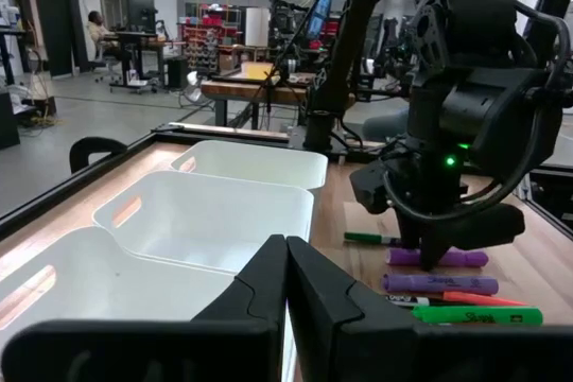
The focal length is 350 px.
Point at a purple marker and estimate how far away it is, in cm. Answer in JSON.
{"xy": [398, 282], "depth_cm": 35.3}
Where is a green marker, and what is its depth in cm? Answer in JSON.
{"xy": [433, 314], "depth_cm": 31.3}
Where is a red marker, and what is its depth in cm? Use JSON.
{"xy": [452, 296], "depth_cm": 34.2}
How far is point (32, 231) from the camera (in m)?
0.418
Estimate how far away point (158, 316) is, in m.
0.303
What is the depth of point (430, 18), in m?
0.295
